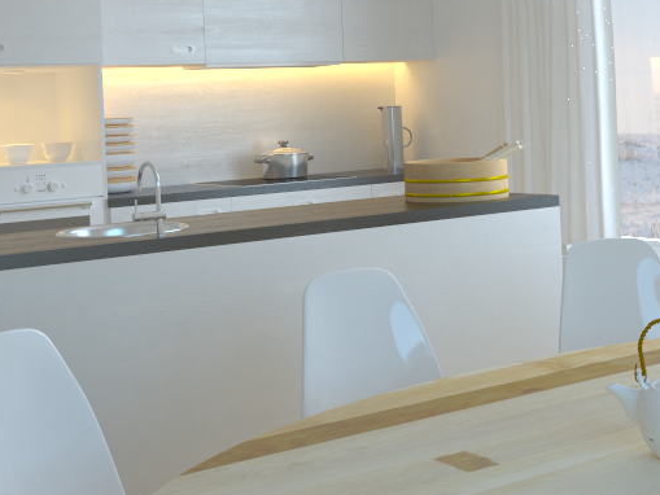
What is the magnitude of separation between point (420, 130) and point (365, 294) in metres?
3.71

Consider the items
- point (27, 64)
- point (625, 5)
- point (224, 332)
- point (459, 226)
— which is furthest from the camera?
point (625, 5)

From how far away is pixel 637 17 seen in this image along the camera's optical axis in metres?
5.11

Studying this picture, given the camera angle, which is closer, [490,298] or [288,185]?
[490,298]

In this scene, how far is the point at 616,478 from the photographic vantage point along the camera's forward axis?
1.73 meters

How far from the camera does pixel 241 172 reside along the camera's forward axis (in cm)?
609

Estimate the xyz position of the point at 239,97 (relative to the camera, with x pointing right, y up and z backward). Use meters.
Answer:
(-0.48, 0.79, -6.05)

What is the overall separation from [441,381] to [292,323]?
1.21 m

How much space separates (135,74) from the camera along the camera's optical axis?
5.73 m

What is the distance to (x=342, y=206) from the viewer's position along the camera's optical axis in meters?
4.05

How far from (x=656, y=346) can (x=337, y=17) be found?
365 centimetres

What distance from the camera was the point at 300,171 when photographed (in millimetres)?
5958

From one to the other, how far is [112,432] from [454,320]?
1215 millimetres

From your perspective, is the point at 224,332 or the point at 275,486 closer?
the point at 275,486

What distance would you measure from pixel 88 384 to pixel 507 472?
1.69m

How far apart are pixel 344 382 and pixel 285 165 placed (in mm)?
3269

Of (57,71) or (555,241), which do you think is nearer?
(555,241)

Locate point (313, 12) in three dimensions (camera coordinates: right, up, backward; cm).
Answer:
(-9, 121, -581)

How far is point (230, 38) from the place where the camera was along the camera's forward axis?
5561 mm

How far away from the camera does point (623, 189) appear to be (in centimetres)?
532

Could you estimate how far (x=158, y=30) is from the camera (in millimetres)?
5359

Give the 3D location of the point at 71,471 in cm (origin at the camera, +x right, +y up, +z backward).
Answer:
(-49, -42, -227)

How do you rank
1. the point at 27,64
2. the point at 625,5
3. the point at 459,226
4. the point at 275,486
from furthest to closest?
the point at 625,5
the point at 27,64
the point at 459,226
the point at 275,486
